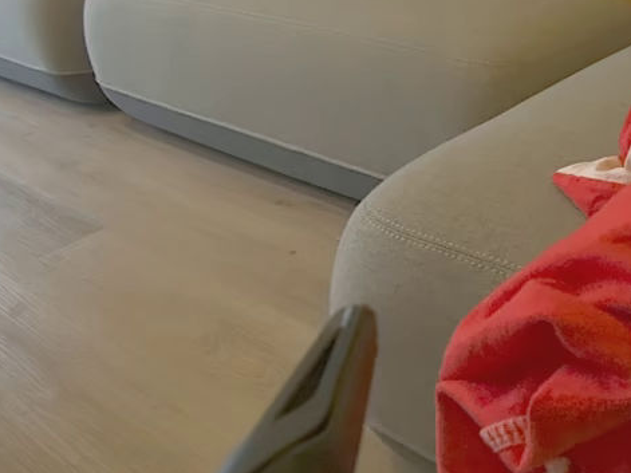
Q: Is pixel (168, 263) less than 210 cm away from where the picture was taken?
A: Yes.
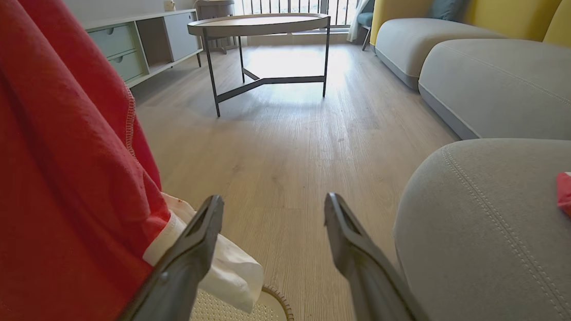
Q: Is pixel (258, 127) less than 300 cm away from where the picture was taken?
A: Yes.
